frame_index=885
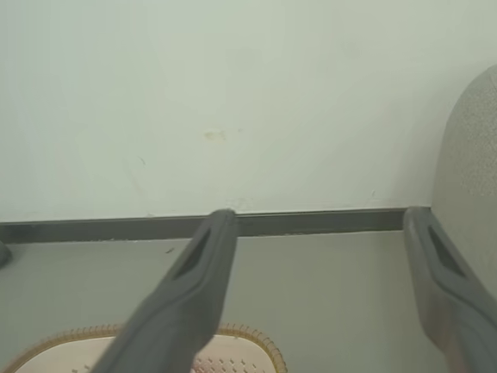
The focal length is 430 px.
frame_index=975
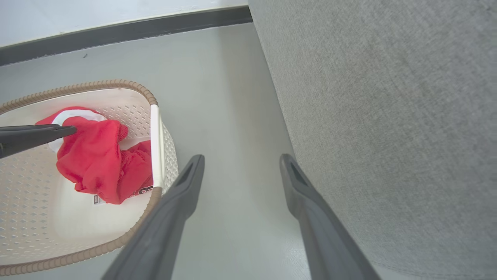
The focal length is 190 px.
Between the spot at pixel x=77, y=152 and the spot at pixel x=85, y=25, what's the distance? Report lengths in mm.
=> Best guess: 400 mm.
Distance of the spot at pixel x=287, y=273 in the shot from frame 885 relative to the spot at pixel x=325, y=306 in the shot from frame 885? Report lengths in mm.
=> About 96 mm, straight-line.
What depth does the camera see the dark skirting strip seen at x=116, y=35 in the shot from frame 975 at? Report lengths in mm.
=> I'd say 481 mm.
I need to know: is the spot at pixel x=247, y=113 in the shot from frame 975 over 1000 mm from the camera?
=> no
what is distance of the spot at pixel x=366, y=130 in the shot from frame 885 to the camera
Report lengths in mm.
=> Estimated at 598 mm.
